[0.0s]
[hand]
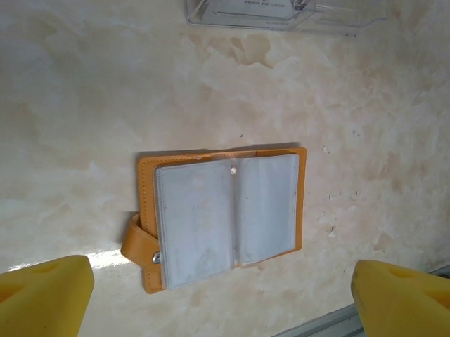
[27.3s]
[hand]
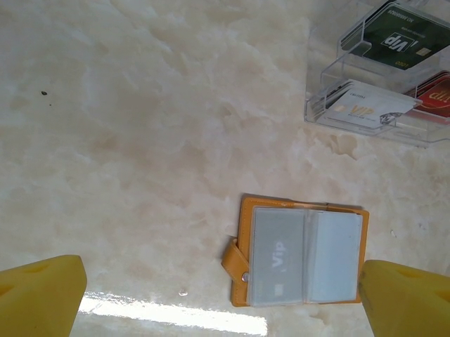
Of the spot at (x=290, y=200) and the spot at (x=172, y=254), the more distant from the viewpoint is the spot at (x=290, y=200).
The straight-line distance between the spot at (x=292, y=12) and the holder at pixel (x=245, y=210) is 224 millimeters.
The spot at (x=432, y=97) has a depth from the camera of 292 millimeters.
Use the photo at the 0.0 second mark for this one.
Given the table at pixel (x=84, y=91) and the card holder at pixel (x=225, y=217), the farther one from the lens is the card holder.
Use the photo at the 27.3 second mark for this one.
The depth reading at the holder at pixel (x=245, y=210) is 268 millimeters.
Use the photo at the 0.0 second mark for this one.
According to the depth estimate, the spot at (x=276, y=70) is 245 millimeters from the camera.
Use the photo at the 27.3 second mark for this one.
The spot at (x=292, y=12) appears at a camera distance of 303 millimeters.
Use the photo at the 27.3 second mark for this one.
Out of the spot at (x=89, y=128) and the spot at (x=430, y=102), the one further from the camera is the spot at (x=430, y=102).
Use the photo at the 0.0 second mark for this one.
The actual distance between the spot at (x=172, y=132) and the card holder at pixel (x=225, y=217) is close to 81 millimeters.
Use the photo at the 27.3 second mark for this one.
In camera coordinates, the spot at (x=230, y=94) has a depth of 273 millimeters.
